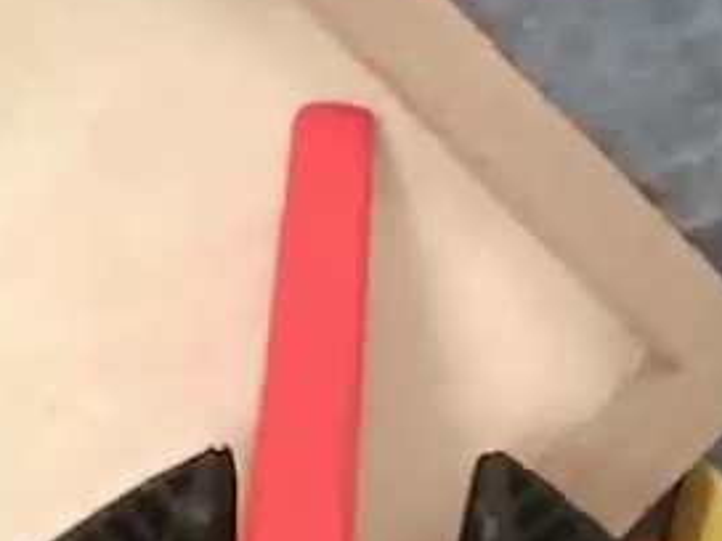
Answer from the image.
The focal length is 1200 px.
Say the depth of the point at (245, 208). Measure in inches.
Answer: 5.5 inches.
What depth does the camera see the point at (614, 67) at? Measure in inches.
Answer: 5.6 inches.
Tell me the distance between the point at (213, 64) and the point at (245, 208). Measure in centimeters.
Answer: 1.7 centimeters.
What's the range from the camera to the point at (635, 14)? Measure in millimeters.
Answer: 143 millimeters.
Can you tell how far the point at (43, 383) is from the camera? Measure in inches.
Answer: 5.4 inches.
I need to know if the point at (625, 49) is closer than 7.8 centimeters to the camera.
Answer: No.
